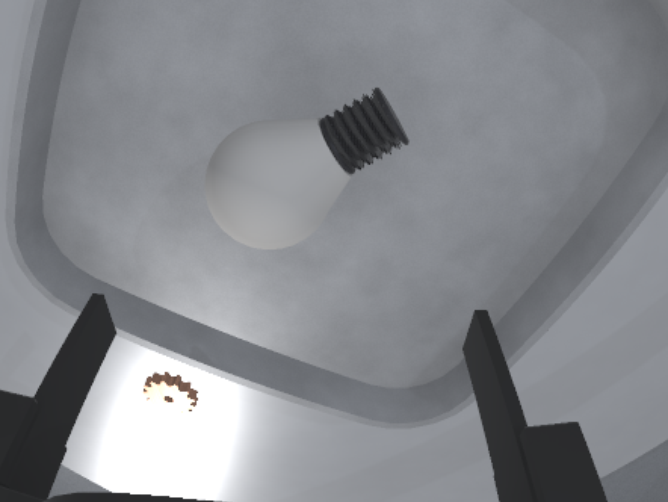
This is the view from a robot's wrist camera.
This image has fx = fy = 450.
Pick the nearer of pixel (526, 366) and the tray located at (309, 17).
The tray located at (309, 17)
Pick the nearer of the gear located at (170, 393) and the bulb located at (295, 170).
The bulb
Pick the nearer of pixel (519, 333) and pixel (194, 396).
Pixel (519, 333)
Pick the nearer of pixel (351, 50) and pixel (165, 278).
Pixel (351, 50)
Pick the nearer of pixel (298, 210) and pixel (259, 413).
Pixel (298, 210)
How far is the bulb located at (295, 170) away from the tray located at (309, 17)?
Approx. 6.8 cm
